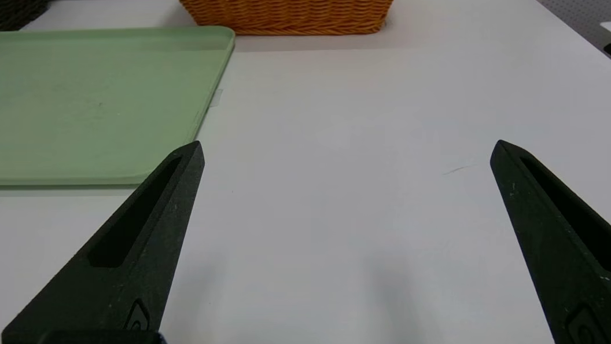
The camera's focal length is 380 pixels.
### What distance is the surface at (533, 268) from the camera at?
9.3cm

### Say which is nearer to the lens: the surface at (475, 313) or the surface at (86, 48).
The surface at (475, 313)

### What's the camera depth reading for the surface at (99, 216)?
25.3cm

